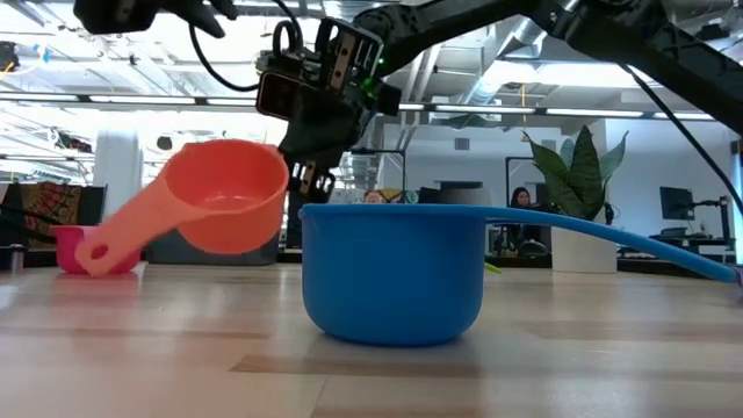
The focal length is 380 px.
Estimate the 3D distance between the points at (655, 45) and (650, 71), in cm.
3.3
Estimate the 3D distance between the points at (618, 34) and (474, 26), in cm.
14.9
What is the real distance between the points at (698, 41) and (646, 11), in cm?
6.2
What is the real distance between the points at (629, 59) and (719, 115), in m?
0.107
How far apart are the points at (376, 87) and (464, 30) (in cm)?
12.9
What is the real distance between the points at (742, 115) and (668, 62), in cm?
8.9
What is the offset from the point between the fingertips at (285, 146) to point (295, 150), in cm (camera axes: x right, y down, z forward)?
0.7, 0.2, 0.4
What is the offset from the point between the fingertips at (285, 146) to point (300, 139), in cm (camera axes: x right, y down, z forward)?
1.1, -0.6, 0.3
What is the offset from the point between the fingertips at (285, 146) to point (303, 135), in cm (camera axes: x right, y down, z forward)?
1.3, -1.1, 0.7
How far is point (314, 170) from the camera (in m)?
0.399
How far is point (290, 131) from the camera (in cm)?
30.4
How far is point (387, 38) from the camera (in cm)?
31.6
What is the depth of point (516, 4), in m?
0.426
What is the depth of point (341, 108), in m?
0.336
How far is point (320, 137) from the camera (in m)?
0.319
